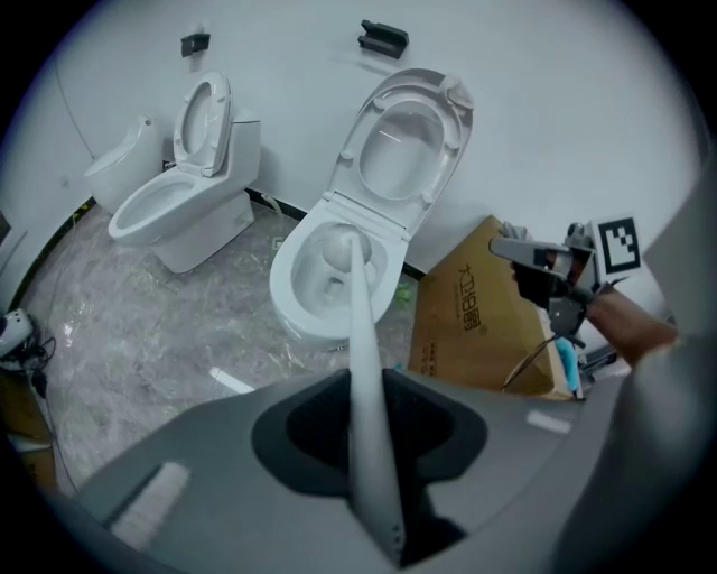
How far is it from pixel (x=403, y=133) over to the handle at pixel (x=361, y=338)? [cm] 65.7 centimetres.
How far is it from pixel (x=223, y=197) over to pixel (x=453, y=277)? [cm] 120.7 centimetres.
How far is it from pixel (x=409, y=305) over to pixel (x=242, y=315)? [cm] 93.2 centimetres.
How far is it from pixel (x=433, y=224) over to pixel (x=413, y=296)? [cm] 47.9 centimetres.
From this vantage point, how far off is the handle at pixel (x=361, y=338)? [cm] 11.5 centimetres.
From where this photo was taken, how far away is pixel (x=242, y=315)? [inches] 26.6 inches.
